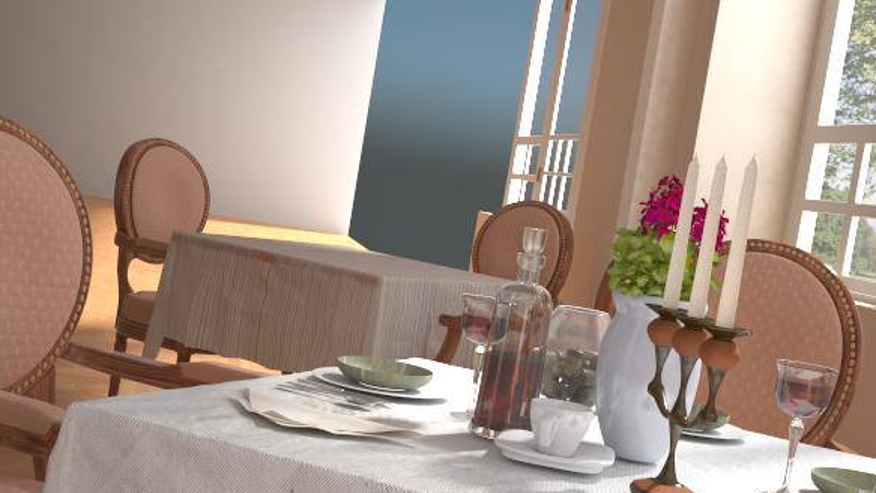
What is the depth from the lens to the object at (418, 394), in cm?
160.6
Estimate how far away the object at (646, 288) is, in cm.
140.4
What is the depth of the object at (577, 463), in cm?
132.2
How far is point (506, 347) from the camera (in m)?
1.367
